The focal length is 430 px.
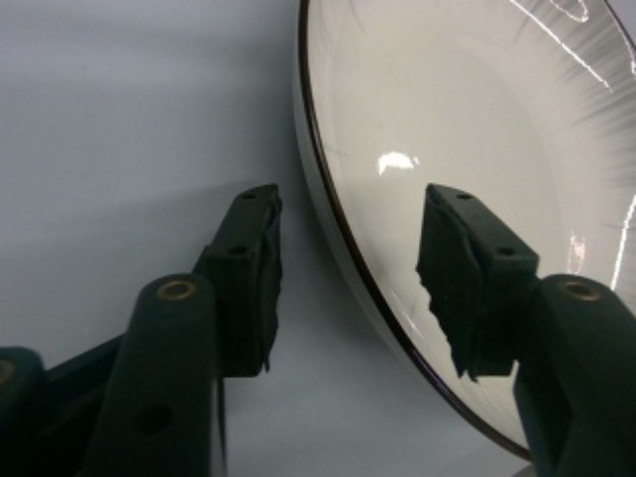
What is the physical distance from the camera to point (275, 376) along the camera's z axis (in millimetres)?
100

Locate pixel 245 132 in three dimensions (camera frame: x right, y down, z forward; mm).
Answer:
(-19, -28, 112)

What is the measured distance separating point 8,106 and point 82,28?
1.00 inches

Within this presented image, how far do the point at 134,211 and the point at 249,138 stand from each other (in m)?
0.036

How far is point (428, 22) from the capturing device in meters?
0.158

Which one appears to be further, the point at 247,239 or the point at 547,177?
the point at 547,177

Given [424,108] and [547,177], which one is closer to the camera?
[424,108]

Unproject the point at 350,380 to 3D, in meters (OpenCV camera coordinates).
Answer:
(0.008, 0.036, 0.110)

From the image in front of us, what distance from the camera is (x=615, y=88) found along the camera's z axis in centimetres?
17.8

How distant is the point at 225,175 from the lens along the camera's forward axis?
10.6 cm

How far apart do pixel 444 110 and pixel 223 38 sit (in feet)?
0.269

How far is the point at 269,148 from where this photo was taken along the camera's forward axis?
114 millimetres

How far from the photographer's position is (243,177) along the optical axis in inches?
4.26

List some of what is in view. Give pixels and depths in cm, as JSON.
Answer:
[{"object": "plate", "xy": [517, 150], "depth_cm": 17.5}, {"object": "desk", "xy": [50, 130], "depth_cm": 8.8}]

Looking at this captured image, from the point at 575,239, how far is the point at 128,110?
17.4 centimetres

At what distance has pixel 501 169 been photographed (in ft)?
0.544

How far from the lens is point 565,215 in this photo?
0.181 meters

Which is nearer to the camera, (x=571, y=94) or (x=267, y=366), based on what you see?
(x=267, y=366)
